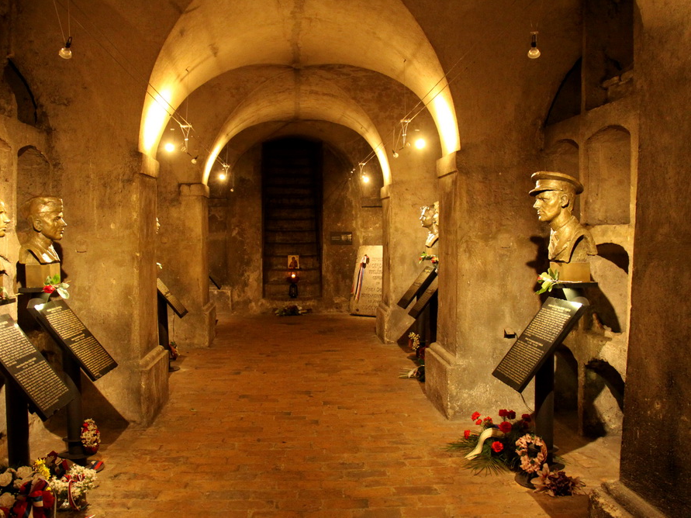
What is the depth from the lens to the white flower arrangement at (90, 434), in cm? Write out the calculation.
Edge pixels: (90, 418), (92, 451)
Physical span across the view ~ 30.8 cm
Span in the image = sqrt((92 - 90)**2 + (451 - 418)**2) = 33 px
Focal length ~ 480 px
Depth = focal length * physical span / span in the image = 480 * 30.8 / 33 = 448.0 cm
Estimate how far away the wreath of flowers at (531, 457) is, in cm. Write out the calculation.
Edge pixels: (531, 434), (531, 475)
Physical span across the view ~ 34.8 cm
Span in the image = 475 - 434 = 41 px
Depth = focal length * physical span / span in the image = 480 * 34.8 / 41 = 407.4 cm
